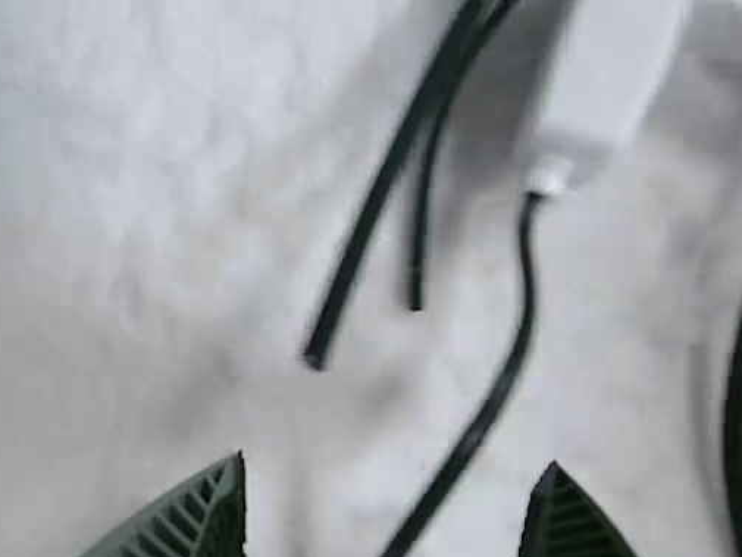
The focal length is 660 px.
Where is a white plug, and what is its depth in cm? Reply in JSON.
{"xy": [614, 50], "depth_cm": 11.9}
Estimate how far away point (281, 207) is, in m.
0.15
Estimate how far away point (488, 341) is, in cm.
15.2
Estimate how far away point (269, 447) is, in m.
0.16
